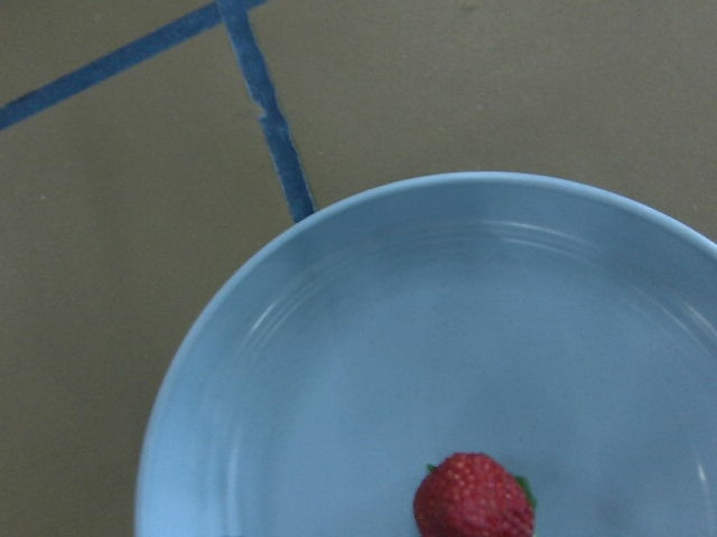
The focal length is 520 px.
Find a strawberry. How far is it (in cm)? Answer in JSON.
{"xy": [468, 497], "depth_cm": 14.8}
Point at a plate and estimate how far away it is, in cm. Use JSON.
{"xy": [523, 319], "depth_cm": 15.8}
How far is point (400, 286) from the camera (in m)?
0.168
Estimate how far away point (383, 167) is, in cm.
17.9
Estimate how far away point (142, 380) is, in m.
0.188
